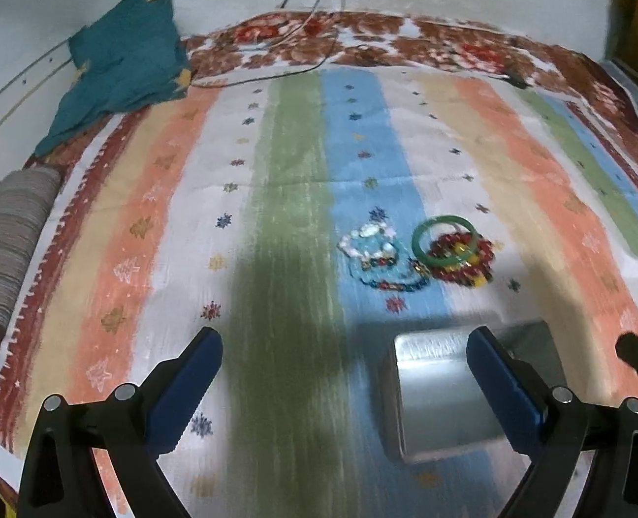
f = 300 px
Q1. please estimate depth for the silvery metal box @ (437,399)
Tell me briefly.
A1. Looking through the camera, the silvery metal box @ (437,399) is about 0.230 m away.

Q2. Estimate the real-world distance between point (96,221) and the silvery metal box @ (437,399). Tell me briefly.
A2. The distance from point (96,221) to the silvery metal box @ (437,399) is 0.506 m.

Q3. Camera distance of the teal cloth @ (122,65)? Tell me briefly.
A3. The teal cloth @ (122,65) appears at a camera distance of 0.543 m.

